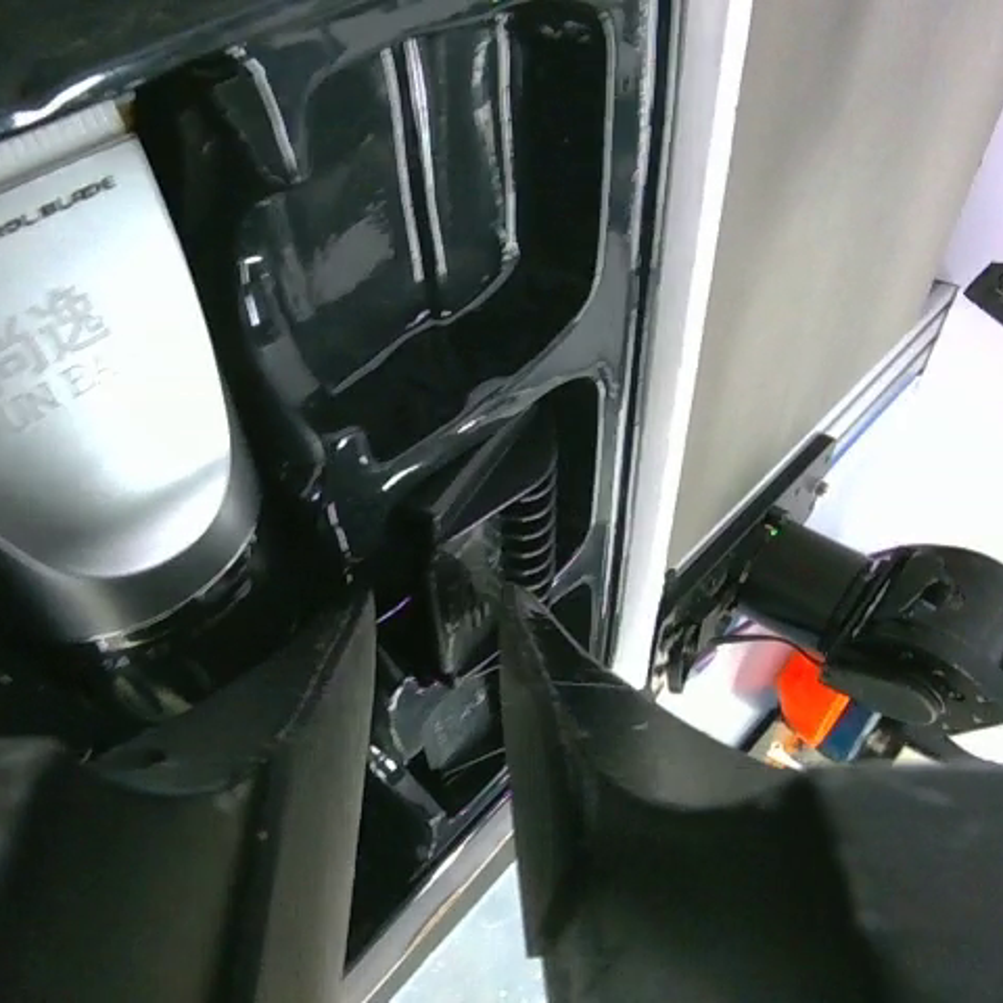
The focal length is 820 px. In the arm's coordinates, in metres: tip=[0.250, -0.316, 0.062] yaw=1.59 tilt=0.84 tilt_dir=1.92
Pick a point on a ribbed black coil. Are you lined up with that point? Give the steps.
Ribbed black coil: at (529, 523)
Spot straight below the gripper: (429, 607)
Offset right in the image ≈ 0.023 m
Offset up in the image ≈ 0.009 m
Image right, in the arm's axes = (cos(yaw), sin(yaw)) = (cos(1.59), sin(1.59)) = (-0.019, 1.000)
Image up, in the arm's axes = (-sin(yaw), cos(yaw)) = (-1.000, -0.019)
Move = offset right × image right + offset up × image up = 0.023 × (-0.019, 1.000) + 0.009 × (-1.000, -0.019) = (-0.009, 0.023) m
Goal = tip + move = (0.250, -0.316) + (-0.009, 0.023) = (0.241, -0.293) m
Length of the move = √((-0.009)² + 0.023²) = 0.025 m
Lined up (within 0.02 m)? 0.025 ≥ 0.02, so no
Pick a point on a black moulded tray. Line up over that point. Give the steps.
Black moulded tray: at (477, 189)
Spot straight below the gripper: (429, 607)
Offset right in the image ≈ 0.015 m
Offset up in the image ≈ 0.070 m
Image right, in the arm's axes = (cos(yaw), sin(yaw)) = (cos(1.59), sin(1.59)) = (-0.019, 1.000)
Image up, in the arm's axes = (-sin(yaw), cos(yaw)) = (-1.000, -0.019)
Move = offset right × image right + offset up × image up = 0.015 × (-0.019, 1.000) + 0.070 × (-1.000, -0.019) = (-0.070, 0.014) m
Goal = tip + move = (0.250, -0.316) + (-0.070, 0.014) = (0.180, -0.302) m
Length of the move = √((-0.070)² + 0.014²) = 0.071 m
Already lined up (within 0.02 m)? 0.071 ≥ 0.02, so no
